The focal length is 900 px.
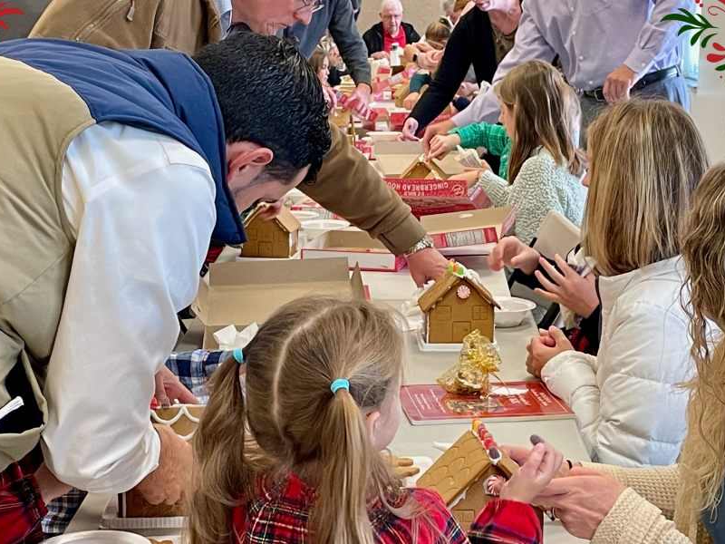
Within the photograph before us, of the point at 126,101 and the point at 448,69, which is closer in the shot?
the point at 126,101

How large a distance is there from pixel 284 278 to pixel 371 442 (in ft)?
4.25

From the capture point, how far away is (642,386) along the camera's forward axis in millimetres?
1637

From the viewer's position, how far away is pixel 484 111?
4426 millimetres

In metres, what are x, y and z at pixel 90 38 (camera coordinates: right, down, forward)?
(-0.53, -0.46, 1.76)

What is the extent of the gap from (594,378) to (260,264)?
93 cm

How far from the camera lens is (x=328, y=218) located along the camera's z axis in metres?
3.49

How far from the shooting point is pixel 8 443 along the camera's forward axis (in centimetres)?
107

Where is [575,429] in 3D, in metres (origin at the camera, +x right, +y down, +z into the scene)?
(0.41, 0.30, 1.74)

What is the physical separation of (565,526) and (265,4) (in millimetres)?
1401

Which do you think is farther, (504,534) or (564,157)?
(564,157)

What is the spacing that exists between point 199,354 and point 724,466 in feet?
3.32

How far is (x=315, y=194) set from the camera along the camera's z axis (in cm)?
240

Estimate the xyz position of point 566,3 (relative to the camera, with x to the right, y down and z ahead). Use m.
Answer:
(0.89, -1.18, 3.98)

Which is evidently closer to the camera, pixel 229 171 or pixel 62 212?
pixel 62 212

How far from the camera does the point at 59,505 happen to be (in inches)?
55.2

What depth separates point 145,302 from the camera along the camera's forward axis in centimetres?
109

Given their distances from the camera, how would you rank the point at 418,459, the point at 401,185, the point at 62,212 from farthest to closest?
the point at 401,185, the point at 418,459, the point at 62,212

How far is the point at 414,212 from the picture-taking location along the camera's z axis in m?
3.22

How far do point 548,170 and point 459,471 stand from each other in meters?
1.95

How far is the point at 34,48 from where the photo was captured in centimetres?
122

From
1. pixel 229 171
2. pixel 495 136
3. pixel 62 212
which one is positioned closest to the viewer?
pixel 62 212

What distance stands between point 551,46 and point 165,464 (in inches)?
130
